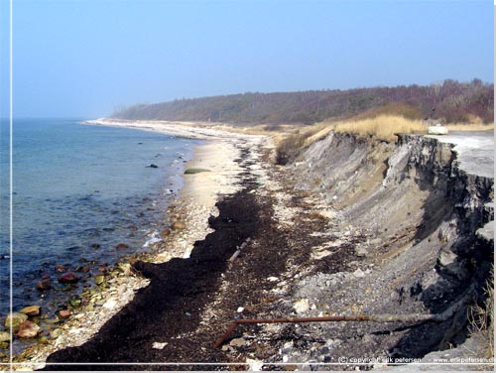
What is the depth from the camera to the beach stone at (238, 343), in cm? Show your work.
Edge pixels: (229, 343), (247, 342)
True span parallel to the image plane: about 35.0 cm
Apparent span = sqrt((247 - 229)^2 + (343 - 342)^2) = 18 px
Focal length: about 450 px
Depth = focal length * true span / apparent span = 450 * 35.0 / 18 = 875.0 cm
